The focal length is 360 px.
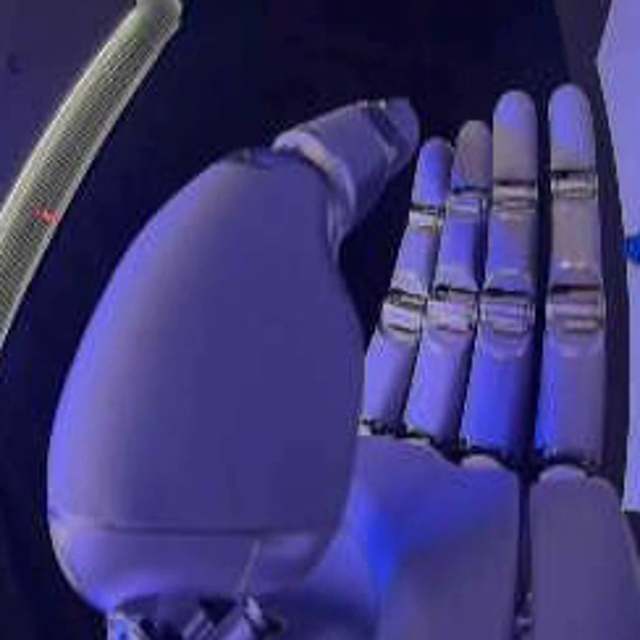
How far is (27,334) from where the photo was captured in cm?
130.0

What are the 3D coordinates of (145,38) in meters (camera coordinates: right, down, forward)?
(-0.851, -1.028, 1.315)

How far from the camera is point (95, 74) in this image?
3.960 ft

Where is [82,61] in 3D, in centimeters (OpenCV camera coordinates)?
(-106.9, -85.1, 115.9)

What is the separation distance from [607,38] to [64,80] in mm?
1769

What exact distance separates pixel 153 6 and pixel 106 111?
0.476 m

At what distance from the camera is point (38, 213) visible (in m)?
1.217

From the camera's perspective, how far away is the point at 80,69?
116.4 centimetres

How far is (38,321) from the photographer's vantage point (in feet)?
4.223

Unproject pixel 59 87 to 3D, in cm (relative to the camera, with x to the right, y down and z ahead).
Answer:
(-114.3, -73.3, 112.4)

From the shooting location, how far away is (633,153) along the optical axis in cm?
20.7

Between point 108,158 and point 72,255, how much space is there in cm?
37.3

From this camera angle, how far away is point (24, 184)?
113.7 cm

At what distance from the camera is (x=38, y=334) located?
1.275 m

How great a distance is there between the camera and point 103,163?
1.310 metres
